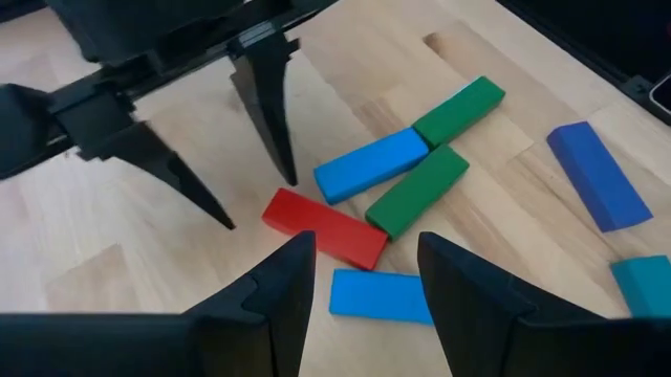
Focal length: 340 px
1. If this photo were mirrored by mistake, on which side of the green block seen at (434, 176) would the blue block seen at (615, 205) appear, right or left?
left
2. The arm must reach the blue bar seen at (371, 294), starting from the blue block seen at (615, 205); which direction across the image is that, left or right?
left
